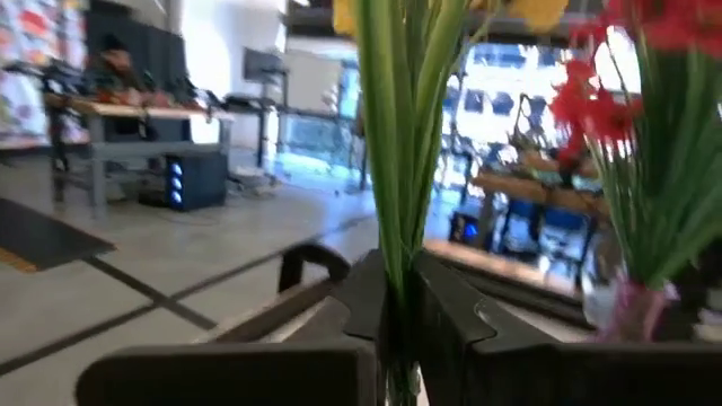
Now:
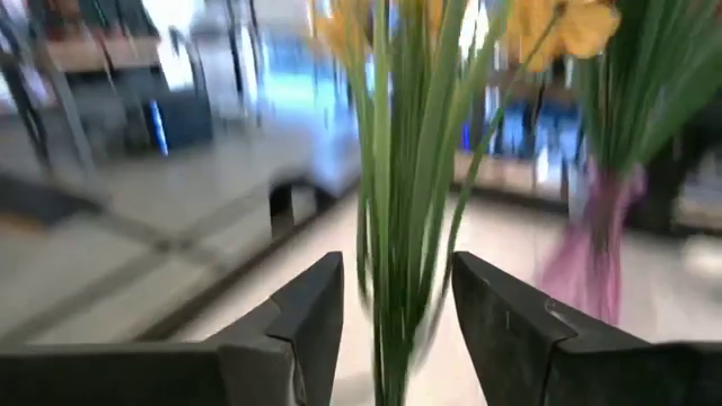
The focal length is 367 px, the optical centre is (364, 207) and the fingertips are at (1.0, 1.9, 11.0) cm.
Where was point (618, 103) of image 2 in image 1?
[650, 208]
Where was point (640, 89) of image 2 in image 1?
[668, 196]
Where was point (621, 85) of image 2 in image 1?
[649, 190]
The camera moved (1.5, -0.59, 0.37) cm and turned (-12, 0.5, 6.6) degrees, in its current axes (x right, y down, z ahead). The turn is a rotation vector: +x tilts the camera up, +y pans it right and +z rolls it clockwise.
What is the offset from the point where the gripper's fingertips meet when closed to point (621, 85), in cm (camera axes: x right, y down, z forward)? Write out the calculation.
Match in image 1: (649, 190)
Lens distortion: small, but the point shifts too little to triangulate reliably
Estimated depth ≈ 19.6 cm
Right of the camera ≈ 13.9 cm
Down from the camera ≈ -6.6 cm
From the fingertips = (right, down, depth) − fingertips = (13.9, -6.6, 19.6) − (1.0, 1.9, 11.0) = (12.9, -8.5, 8.6) cm
Would closing now pinch that exact spot? no
